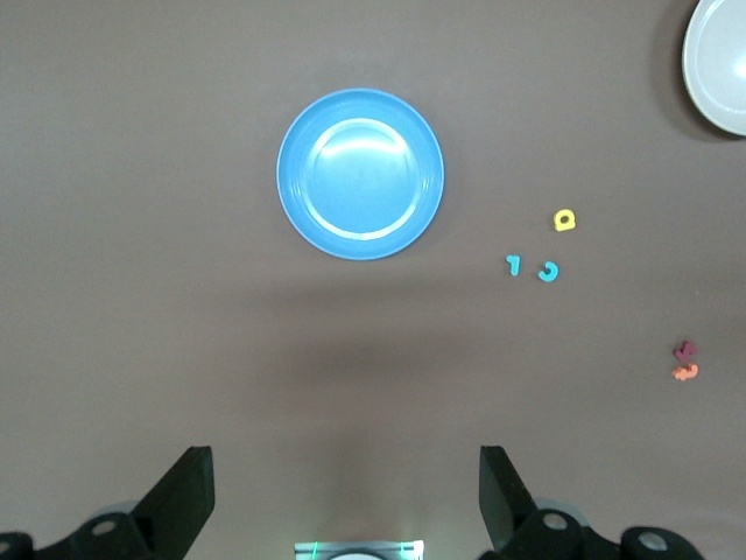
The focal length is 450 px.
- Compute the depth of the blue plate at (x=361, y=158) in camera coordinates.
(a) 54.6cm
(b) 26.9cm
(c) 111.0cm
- a
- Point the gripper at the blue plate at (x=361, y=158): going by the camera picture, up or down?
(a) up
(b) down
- a
